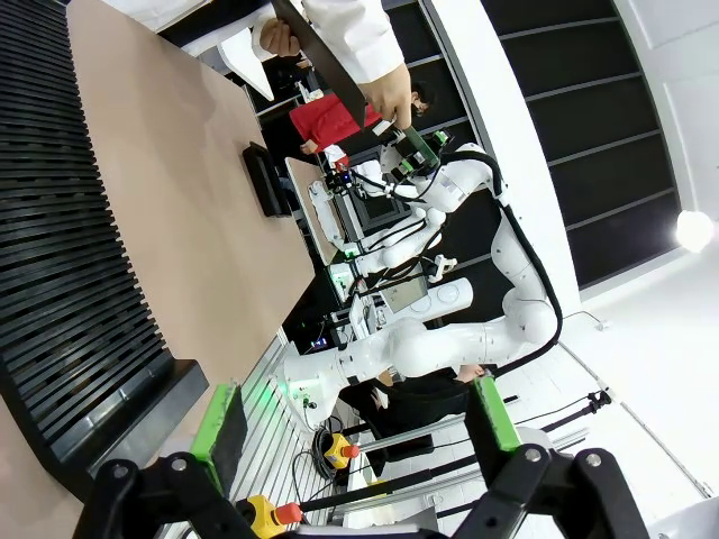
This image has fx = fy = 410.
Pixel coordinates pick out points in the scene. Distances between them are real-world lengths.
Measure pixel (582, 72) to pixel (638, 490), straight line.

The 3D distance between pixel (582, 72) and pixel (638, 490) comes to 480 cm.

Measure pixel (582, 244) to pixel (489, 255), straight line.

The 3D distance between pixel (582, 244) and pixel (489, 255) comes to 134 cm.

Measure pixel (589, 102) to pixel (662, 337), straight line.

The 3D distance between pixel (589, 102) and pixel (662, 337) comes to 308 cm.

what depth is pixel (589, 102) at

The estimated depth of pixel (589, 102) from the camera is 440 cm.

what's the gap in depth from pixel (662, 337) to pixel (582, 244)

The camera's distance to pixel (582, 244) is greater than its distance to pixel (662, 337) by 150 cm.

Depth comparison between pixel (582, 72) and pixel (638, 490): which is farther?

Of pixel (582, 72) and pixel (638, 490), the more remote from the camera is pixel (582, 72).

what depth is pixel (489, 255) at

In camera coordinates, pixel (489, 255) has a depth of 512 cm.

